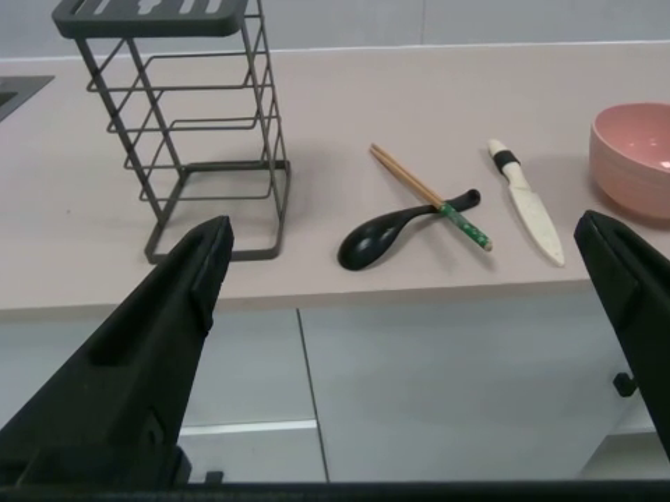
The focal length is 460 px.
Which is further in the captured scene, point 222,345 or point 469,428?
point 469,428

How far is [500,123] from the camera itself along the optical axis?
22.95 inches

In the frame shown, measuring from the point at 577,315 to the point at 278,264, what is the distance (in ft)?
0.920

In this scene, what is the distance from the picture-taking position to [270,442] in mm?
567

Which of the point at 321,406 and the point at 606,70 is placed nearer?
the point at 321,406

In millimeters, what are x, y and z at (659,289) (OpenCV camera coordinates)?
(70, 8, 93)

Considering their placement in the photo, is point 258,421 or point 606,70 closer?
point 258,421

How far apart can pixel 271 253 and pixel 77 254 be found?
178mm

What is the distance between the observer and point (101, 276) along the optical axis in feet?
1.351

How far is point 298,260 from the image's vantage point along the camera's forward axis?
16.09 inches

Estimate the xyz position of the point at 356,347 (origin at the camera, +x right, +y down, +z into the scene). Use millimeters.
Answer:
(20, 93, 439)

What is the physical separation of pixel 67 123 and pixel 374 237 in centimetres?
48.2

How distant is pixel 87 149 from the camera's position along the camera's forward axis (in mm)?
581

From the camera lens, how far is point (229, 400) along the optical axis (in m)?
0.508

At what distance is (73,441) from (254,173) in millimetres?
461

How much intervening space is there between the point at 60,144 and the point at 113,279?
284 mm

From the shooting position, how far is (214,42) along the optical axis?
2.657 feet

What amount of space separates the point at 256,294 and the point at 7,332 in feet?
0.755

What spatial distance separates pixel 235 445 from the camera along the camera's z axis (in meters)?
0.569

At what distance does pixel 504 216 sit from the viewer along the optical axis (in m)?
0.438

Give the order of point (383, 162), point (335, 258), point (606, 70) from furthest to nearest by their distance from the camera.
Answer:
1. point (606, 70)
2. point (383, 162)
3. point (335, 258)

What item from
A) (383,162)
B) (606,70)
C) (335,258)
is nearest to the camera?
(335,258)

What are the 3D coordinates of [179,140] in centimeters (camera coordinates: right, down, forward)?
(-19.1, -13.6, 58.3)
